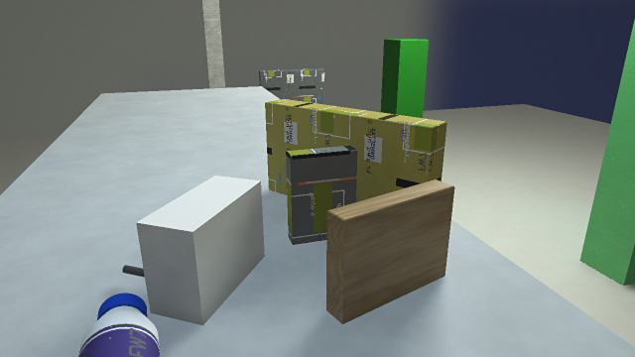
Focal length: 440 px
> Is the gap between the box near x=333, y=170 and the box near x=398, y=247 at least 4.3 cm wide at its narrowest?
Yep.
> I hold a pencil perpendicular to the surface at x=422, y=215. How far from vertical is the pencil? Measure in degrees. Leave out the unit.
90
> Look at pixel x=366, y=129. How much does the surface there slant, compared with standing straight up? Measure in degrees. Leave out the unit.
0
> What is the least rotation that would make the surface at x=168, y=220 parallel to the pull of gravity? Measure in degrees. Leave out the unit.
90
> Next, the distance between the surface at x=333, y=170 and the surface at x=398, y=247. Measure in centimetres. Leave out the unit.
11.5
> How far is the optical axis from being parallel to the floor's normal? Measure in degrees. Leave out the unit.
70
